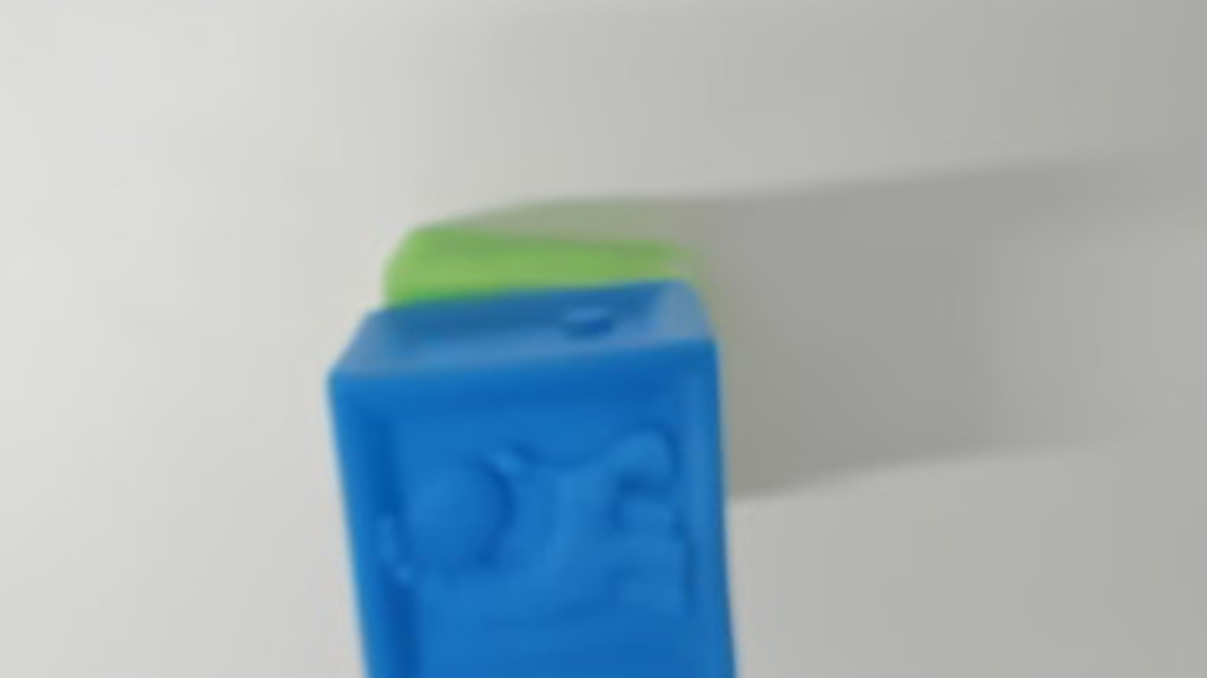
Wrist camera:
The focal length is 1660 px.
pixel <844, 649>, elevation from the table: 0 millimeters
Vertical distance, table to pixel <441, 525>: 101 millimeters
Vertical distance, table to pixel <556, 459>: 99 millimeters
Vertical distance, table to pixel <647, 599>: 102 millimeters
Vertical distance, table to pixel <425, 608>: 102 millimeters
